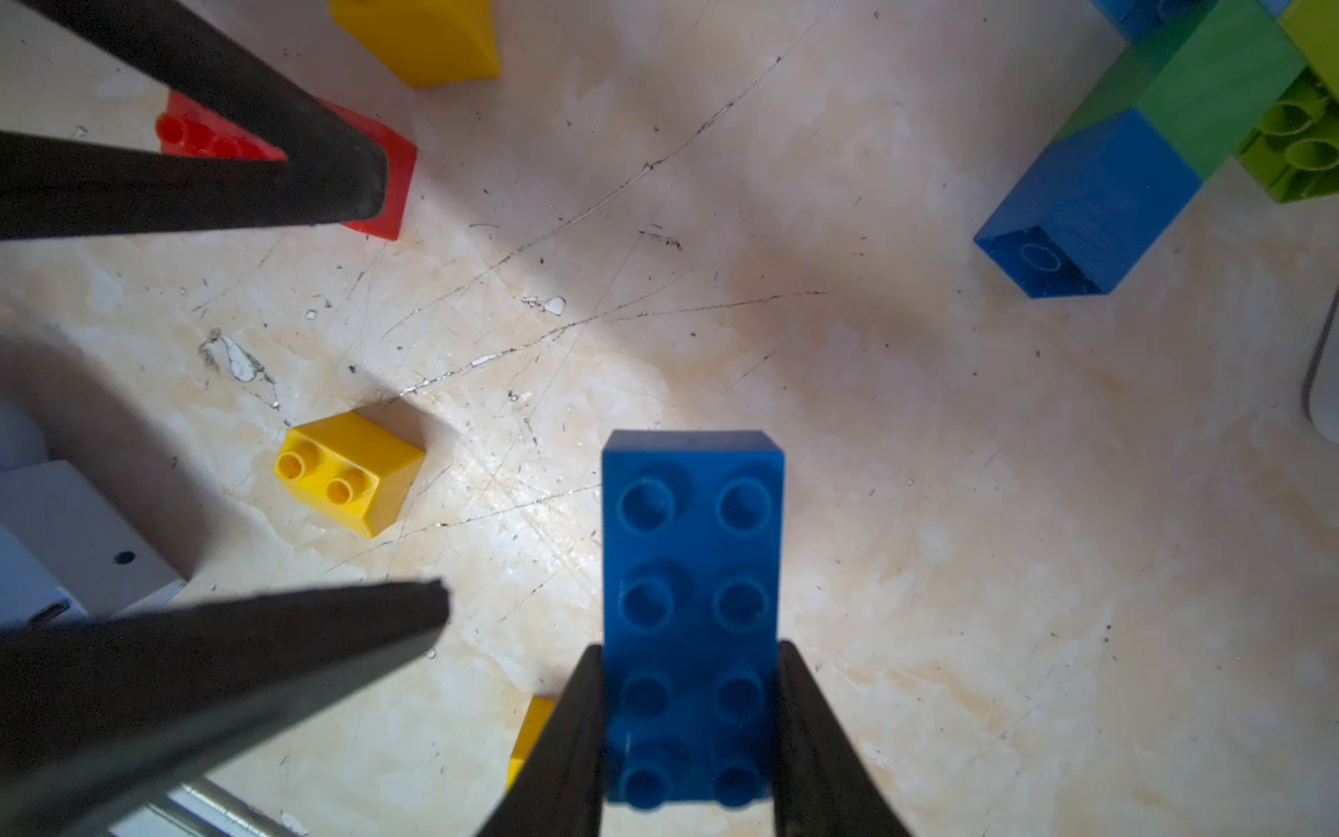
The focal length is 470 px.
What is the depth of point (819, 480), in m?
0.18
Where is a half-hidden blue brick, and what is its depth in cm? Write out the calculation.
Position in the image: (1109, 184)
Endpoints: (1035, 162), (1142, 254)
Size in pixels = sqrt((1142 - 1035)**2 + (254 - 162)**2) = 141 px
Physical size ~ 4.3 cm
Distance = focal length * physical size / size in pixels = 470 * 4.3 / 141 = 14.3 cm
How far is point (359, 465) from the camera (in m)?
0.15
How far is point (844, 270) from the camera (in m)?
0.17
